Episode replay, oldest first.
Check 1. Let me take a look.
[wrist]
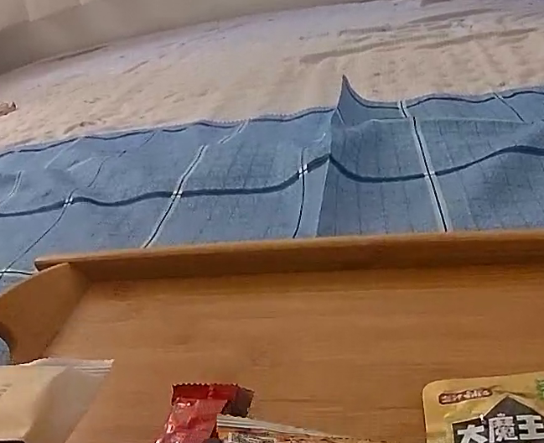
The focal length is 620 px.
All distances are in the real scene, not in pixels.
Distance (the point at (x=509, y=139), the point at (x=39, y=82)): 1118mm
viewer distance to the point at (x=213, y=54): 1115mm
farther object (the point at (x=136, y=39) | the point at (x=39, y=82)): the point at (x=136, y=39)
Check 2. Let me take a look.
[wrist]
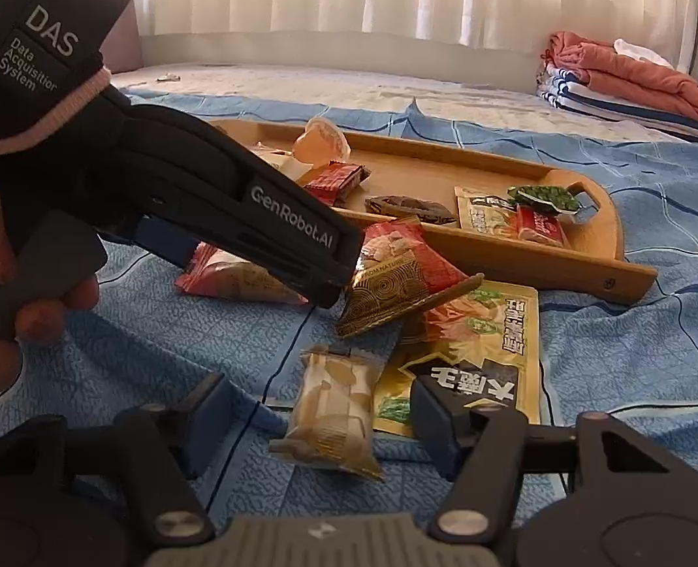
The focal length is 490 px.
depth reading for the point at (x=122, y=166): 111mm
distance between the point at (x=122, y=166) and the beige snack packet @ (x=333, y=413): 83mm
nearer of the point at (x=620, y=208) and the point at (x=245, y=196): the point at (x=245, y=196)
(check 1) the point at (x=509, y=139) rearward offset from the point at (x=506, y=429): 260mm
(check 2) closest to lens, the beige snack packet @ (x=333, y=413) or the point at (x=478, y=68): the beige snack packet @ (x=333, y=413)
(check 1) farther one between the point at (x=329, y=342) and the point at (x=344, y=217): the point at (x=344, y=217)
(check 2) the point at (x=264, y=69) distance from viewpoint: 1490mm
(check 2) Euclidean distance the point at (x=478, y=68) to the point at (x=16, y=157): 1728mm
